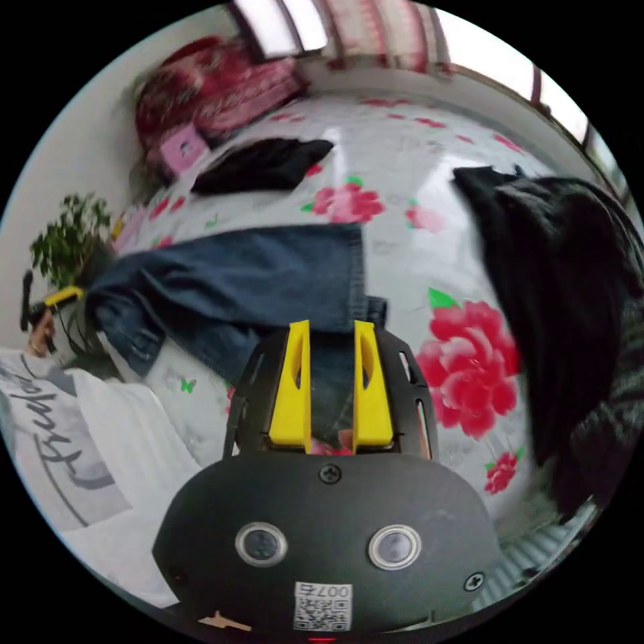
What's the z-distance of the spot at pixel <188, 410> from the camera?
Somewhere near 30.2 centimeters.
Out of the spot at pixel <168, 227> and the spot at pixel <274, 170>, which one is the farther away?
The farther one is the spot at pixel <168, 227>.
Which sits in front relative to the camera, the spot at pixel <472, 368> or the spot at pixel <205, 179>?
It looks like the spot at pixel <472, 368> is nearer.
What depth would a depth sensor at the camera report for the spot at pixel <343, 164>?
That's 43.4 centimeters.
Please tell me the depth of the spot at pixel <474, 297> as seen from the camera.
It's roughly 27.8 centimeters from the lens.
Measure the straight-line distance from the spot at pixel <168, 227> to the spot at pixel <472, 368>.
The distance is about 100.2 centimeters.
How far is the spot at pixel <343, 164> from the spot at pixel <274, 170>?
I get 20.2 centimeters.
